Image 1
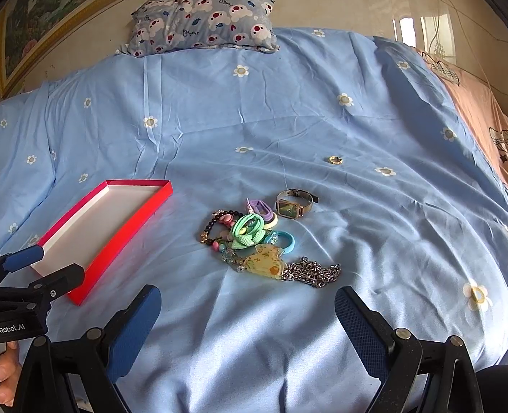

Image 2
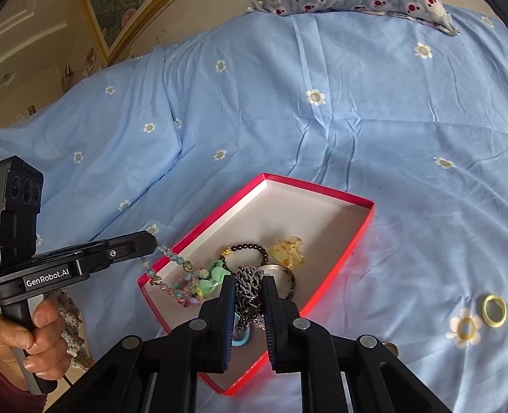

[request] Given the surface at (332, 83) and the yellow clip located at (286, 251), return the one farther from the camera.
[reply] the surface at (332, 83)
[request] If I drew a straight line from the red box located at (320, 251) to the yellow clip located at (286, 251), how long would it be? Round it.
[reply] 5 centimetres
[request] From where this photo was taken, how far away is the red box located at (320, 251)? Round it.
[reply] 26 centimetres
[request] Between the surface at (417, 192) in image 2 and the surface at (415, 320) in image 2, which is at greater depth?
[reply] the surface at (417, 192) in image 2
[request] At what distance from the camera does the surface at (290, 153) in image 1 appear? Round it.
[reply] 49 centimetres
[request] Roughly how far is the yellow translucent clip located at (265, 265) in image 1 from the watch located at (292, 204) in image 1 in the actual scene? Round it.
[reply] 12 centimetres
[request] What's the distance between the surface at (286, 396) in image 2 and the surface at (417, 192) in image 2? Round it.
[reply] 32 centimetres
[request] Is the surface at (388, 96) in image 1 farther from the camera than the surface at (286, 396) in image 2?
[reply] yes
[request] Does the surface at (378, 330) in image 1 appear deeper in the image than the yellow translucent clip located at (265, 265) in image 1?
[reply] no
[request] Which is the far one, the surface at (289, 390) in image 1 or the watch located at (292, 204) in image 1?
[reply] the watch located at (292, 204) in image 1
